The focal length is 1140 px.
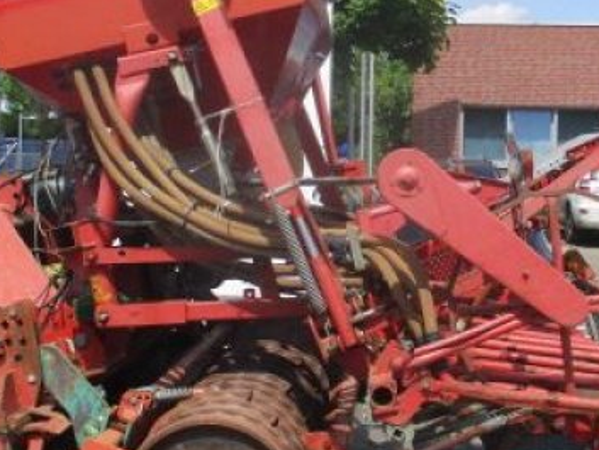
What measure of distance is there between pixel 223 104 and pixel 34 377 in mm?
1076

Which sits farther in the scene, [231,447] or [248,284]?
[248,284]

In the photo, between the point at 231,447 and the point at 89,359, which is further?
the point at 89,359

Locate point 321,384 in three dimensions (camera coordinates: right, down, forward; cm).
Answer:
(8, 56, 402)

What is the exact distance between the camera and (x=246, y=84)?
137 inches

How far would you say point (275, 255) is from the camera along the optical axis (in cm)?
368

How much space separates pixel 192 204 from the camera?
12.1ft

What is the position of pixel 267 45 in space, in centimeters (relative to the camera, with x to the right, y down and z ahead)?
(-11, -60, 377)

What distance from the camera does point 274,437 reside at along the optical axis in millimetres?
3313

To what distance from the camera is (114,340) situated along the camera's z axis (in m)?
4.09

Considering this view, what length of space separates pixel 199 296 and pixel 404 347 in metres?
1.02

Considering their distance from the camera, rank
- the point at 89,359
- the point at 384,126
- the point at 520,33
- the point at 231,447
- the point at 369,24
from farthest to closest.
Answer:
1. the point at 384,126
2. the point at 520,33
3. the point at 369,24
4. the point at 89,359
5. the point at 231,447

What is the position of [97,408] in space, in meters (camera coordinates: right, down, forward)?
(-0.63, 0.57, 3.61)

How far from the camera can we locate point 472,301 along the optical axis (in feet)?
13.9

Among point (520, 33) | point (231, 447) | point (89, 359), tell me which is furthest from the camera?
point (520, 33)

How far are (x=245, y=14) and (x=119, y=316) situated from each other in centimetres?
110

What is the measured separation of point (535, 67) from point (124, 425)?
2345 cm

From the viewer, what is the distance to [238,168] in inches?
151

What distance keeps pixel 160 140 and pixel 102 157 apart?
0.21 m

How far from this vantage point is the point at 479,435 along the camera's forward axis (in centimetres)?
357

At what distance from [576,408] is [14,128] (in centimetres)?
1840

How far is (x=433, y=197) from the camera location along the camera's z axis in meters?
3.43

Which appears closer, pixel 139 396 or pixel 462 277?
pixel 139 396
